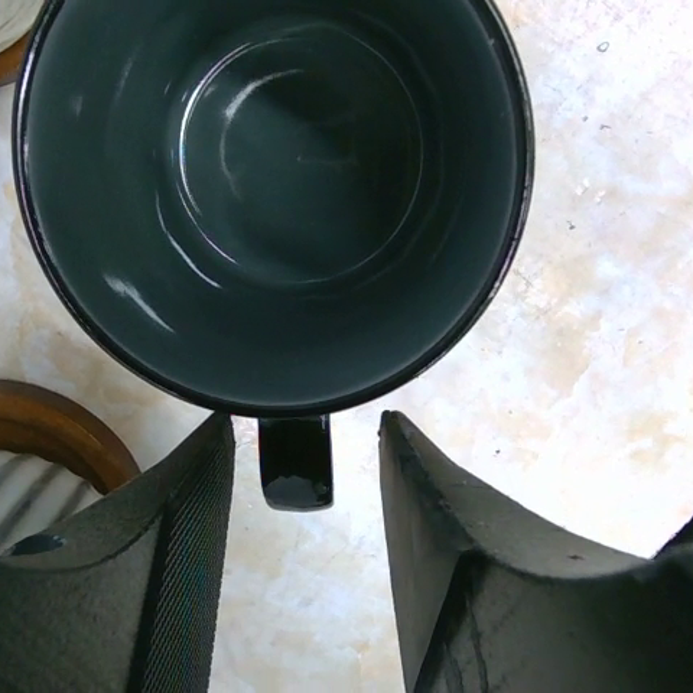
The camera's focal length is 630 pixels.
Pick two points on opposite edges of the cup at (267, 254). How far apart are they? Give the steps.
Real size ≈ 7.6 cm
Opposite edges: (38, 254), (513, 254)
Size in pixels = 513 - 38 = 475 px
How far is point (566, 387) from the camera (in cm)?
21.8
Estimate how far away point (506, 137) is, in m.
0.101
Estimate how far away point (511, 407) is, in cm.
22.1
